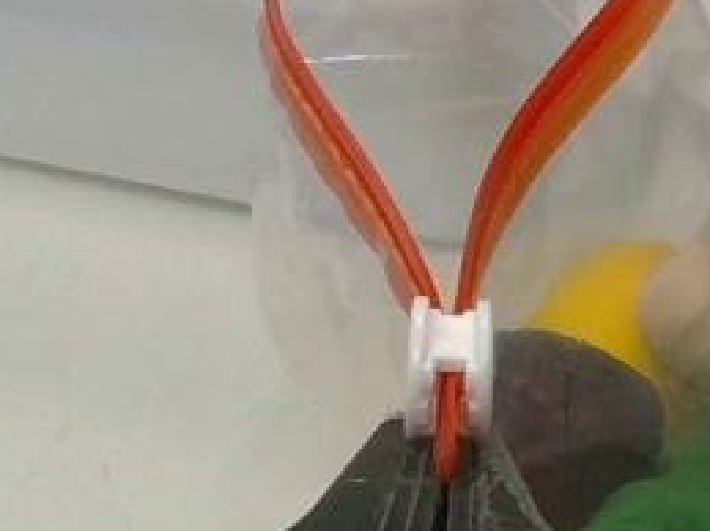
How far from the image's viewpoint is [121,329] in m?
0.50

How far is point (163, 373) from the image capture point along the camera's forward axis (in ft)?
1.57

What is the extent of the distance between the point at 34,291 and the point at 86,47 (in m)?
0.11

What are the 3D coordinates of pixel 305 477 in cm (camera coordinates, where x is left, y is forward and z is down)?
(1.7, 43.3, 7.7)

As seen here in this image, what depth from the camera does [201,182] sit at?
530 mm

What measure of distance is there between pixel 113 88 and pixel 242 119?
0.06 m

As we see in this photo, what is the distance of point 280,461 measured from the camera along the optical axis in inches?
17.32

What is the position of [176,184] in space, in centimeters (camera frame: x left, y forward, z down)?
(7.7, 53.9, -3.5)

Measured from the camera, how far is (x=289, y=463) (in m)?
0.44

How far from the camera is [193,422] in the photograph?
460 millimetres

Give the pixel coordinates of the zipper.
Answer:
[519, 132]

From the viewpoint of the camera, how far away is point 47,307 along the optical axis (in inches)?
20.43

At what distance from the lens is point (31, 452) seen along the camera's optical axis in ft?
1.52
